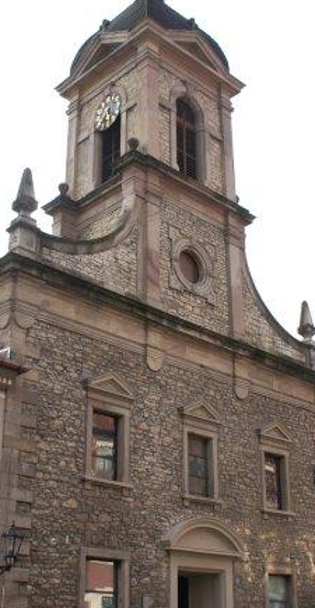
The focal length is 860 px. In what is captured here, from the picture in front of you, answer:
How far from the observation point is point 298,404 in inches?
956

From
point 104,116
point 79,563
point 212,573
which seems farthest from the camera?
point 104,116

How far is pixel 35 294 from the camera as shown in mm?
17452

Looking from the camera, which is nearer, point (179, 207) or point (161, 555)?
point (161, 555)

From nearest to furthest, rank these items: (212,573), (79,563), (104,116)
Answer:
(79,563), (212,573), (104,116)

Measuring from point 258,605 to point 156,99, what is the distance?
13.4m

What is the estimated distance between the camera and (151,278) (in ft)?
67.6

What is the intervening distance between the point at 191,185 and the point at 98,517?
9.57 metres

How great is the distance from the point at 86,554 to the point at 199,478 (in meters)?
4.45

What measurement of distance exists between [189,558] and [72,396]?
15.8ft

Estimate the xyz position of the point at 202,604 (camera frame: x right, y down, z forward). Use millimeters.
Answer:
(1057, 7104, 20157)

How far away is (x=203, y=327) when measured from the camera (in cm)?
2125

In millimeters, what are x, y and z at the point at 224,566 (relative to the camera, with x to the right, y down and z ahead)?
(1571, 6154, 19990)

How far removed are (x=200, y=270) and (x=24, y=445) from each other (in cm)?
824

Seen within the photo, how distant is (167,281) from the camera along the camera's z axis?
21.2 meters

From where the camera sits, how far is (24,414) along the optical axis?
16356 mm

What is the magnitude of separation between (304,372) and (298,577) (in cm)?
562

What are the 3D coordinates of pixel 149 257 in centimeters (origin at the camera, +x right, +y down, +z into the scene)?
(-20, -112, 2080)

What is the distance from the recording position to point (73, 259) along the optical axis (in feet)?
62.4

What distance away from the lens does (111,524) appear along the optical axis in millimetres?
17520

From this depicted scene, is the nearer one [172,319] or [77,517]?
[77,517]

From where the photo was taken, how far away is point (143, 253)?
68.2 ft

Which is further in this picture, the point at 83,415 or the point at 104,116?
the point at 104,116
